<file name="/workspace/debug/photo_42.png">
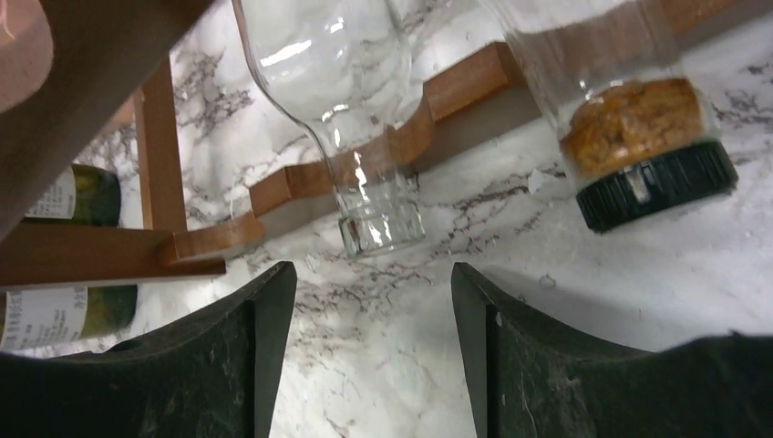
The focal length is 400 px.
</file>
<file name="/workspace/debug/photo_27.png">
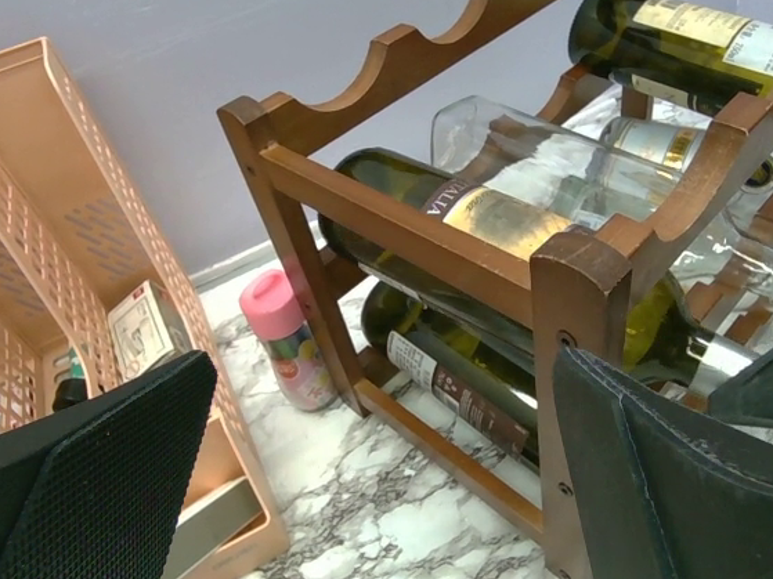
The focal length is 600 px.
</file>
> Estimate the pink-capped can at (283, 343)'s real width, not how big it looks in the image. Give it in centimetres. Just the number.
3.5
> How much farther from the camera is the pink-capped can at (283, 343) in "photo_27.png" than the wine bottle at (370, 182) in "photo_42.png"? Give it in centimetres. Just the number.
29.6
